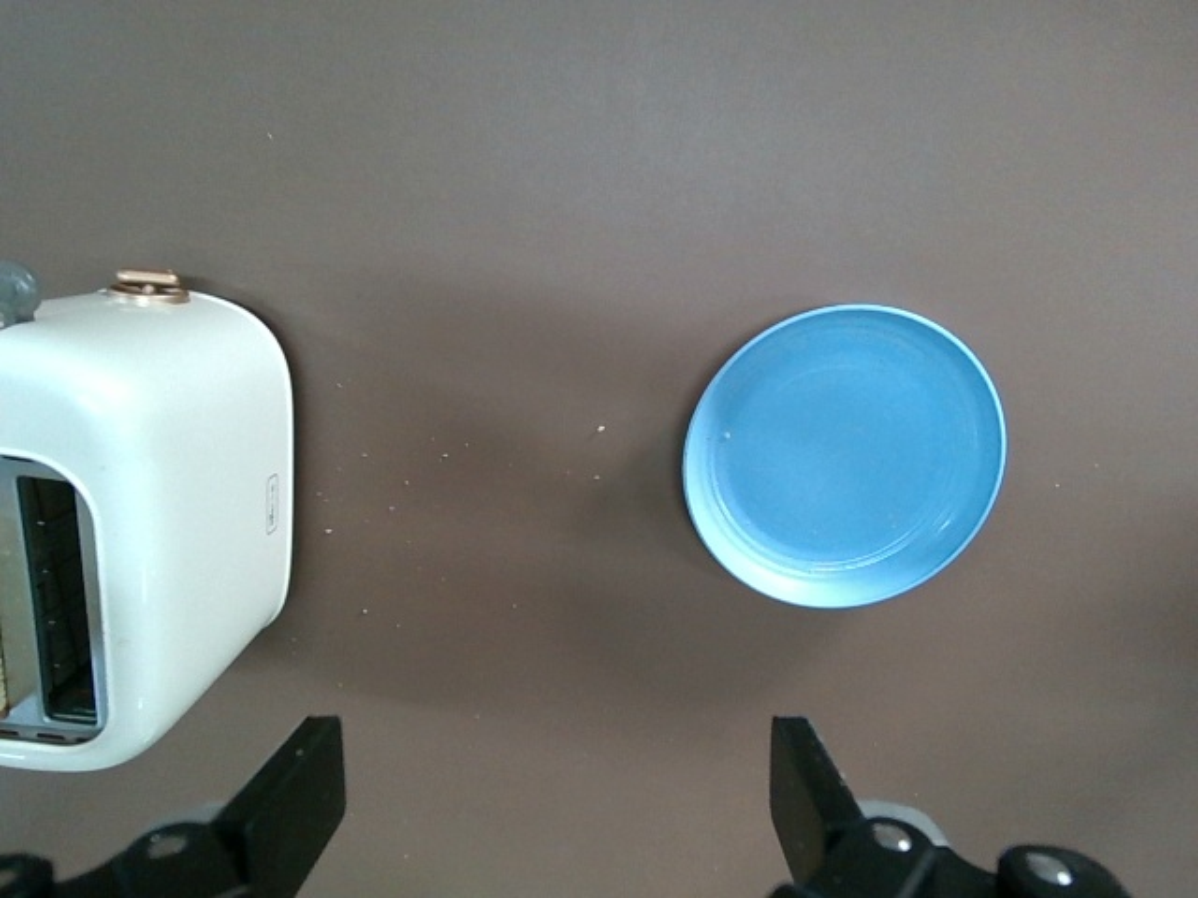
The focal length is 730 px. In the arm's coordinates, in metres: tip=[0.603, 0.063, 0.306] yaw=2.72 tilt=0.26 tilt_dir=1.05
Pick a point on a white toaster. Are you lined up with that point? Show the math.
White toaster: pixel (146, 388)
Where the gripper would land: (599, 387)
Error right in the picture ~ -0.195 m
Error up in the picture ~ 0.040 m
Picture right, in the arm's axes = (cos(yaw), sin(yaw)) = (cos(2.72), sin(2.72)) = (-0.912, 0.409)
Picture up, in the arm's axes = (-sin(yaw), cos(yaw)) = (-0.409, -0.912)
Move = error right * picture right + error up * picture up = -0.195 * (-0.912, 0.409) + 0.040 * (-0.409, -0.912) = (0.161, -0.116) m
New position = tip + move = (0.603, 0.063) + (0.161, -0.116) = (0.764, -0.053) m
Distance to move = sqrt(0.161**2 + (-0.116)**2) = 0.198 m
Lined up (within 0.02 m)? 0.198 >= 0.02, so no
